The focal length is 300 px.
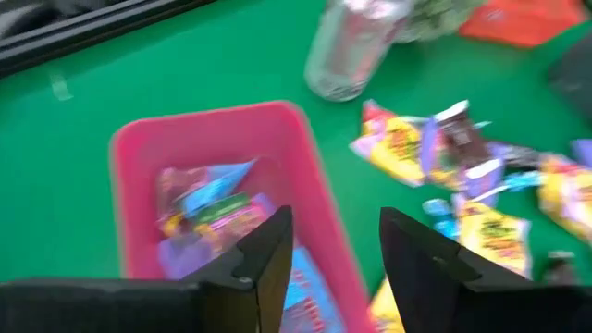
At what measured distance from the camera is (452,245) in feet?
0.24

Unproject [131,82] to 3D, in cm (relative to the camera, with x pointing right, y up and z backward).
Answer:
(-15.8, 8.2, -28.1)

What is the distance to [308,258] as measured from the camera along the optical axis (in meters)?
0.23

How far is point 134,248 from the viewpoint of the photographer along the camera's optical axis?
0.18 m

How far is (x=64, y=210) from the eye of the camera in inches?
8.90

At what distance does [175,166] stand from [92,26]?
173 millimetres

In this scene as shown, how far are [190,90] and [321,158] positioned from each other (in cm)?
14.4

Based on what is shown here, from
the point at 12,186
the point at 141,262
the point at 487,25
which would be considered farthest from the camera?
the point at 487,25

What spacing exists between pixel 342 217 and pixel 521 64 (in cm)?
36.6

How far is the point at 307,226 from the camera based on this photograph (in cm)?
24.8

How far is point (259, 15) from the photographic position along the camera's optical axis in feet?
1.15

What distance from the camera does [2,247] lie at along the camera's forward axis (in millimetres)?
209

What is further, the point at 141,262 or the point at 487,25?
the point at 487,25

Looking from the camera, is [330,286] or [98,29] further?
[98,29]

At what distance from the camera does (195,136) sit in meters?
0.22

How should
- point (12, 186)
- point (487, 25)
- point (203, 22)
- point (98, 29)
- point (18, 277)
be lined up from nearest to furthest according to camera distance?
point (18, 277)
point (12, 186)
point (98, 29)
point (203, 22)
point (487, 25)

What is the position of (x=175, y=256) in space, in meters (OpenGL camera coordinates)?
(-0.087, -0.062, -0.211)

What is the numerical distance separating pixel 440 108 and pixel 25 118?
0.41 meters

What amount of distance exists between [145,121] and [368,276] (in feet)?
0.68

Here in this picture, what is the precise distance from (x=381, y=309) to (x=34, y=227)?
270 millimetres

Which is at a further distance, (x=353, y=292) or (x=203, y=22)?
(x=203, y=22)

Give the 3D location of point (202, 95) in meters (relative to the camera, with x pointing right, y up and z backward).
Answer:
(-0.094, 0.071, -0.291)

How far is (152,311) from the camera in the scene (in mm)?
36
